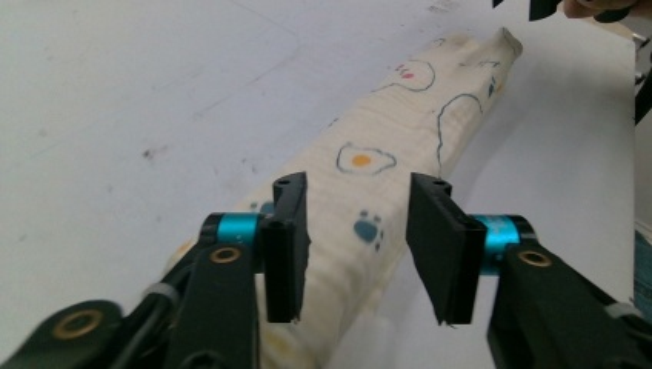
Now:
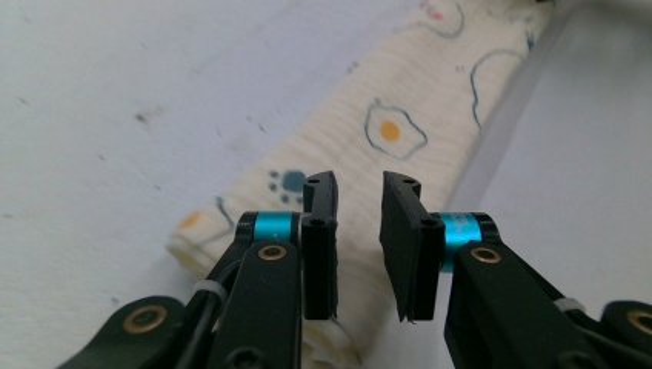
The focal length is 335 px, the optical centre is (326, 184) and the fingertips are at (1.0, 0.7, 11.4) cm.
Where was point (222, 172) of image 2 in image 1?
[216, 208]
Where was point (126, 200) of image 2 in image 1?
[130, 229]
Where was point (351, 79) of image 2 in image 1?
[329, 130]
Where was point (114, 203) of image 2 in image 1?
[118, 232]
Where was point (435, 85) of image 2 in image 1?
[405, 128]
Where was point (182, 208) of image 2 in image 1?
[179, 238]
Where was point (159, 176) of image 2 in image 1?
[160, 208]
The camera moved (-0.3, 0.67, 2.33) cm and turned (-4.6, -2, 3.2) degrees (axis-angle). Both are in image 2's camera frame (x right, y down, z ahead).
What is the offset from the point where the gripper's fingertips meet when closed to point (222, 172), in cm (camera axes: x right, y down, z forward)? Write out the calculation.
Same point in image 1: (216, 208)
Lens distortion: small
Without the rotation = (216, 208) rotated by (4.6, 2, -3.2) degrees = (230, 187)
Shift in y = 187 - 172 = 15 px
Pixels from centre = 187 - 184 = 3 px
Depth = (focal length * move down - pixels from centre * move ahead) / shift = (335 * 0.67 - 3 * 2.33) / 15 = (224.45 - 6.99) / 15 = 217.46 / 15 = 14.5 cm
Right of the camera = (x - centre x) * depth / focal length = (222 - 326) * 14.5 / 335 = -4.5 cm
Down from the camera = (y - centre y) * depth / focal length = (172 - 184) * 14.5 / 335 = -0.5 cm
Offset = (right, down, depth) - fingertips = (-4.5, -0.5, 14.5) - (1.0, 0.7, 11.4) = (-5.5, -1.2, 3.1) cm
Is that point where the fingertips would close? no
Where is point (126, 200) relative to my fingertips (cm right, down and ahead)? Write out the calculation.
Same point in image 1: (130, 229)
Lens distortion: small
Without the rotation = (130, 229) rotated by (4.6, 2, -3.2) degrees = (149, 211)
Shift in x = 149 - 126 = 23 px
Pixels from centre = 149 - 326 = -177 px
Depth = (focal length * move right - pixels from centre * move ahead) / shift = (335 * (-0.3) - (-177) * 2.33) / 23 = (-100.5 - (-412.41)) / 23 = 311.91 / 23 = 13.6 cm
Right of the camera = (x - centre x) * depth / focal length = (126 - 326) * 13.6 / 335 = -8.1 cm
Down from the camera = (y - centre y) * depth / focal length = (200 - 184) * 13.6 / 335 = 0.6 cm
Offset = (right, down, depth) - fingertips = (-8.1, 0.6, 13.6) - (1.0, 0.7, 11.4) = (-9.1, -0.1, 2.2) cm
Is that point where the fingertips would close? no
